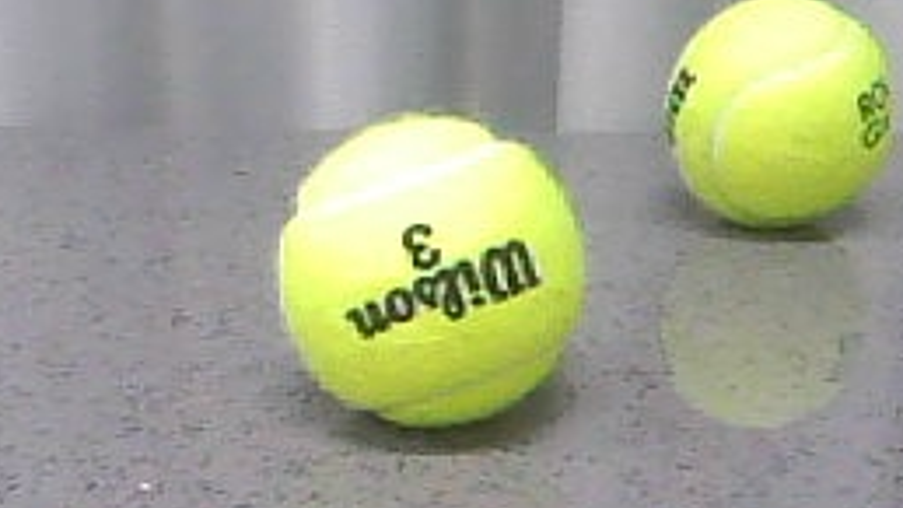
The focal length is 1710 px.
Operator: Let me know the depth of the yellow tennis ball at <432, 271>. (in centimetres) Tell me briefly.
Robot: The camera is 35.9 cm from the yellow tennis ball at <432, 271>.
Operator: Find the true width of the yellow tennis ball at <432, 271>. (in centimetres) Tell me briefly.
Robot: Best guess: 6.5 cm.
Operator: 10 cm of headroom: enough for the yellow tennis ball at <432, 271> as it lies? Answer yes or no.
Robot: yes
